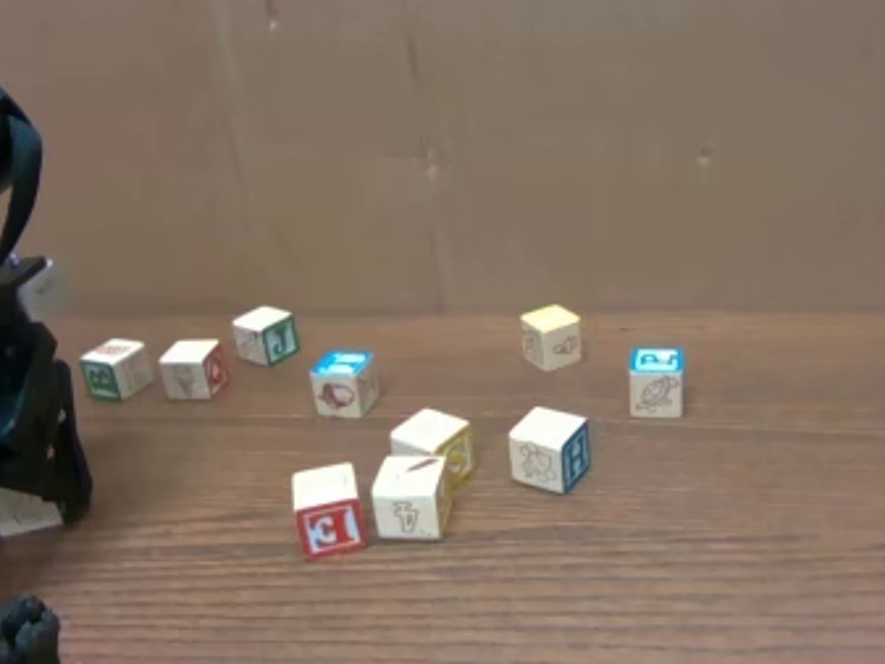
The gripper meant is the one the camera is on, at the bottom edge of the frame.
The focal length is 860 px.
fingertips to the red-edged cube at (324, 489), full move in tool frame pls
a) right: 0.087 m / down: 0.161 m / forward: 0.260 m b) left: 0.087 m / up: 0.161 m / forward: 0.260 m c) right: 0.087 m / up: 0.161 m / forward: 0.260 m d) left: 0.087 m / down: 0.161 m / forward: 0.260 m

d

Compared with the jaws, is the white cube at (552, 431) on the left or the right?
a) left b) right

b

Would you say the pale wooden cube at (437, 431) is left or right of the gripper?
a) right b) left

b

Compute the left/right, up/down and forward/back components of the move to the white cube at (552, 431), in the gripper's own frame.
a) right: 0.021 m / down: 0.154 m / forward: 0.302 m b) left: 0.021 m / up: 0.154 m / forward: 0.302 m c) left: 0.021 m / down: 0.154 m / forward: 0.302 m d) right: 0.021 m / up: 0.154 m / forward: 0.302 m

a

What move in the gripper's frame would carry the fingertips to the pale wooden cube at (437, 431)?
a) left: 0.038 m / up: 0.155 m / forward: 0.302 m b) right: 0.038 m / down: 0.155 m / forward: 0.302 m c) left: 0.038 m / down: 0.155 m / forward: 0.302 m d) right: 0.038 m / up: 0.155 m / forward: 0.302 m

c

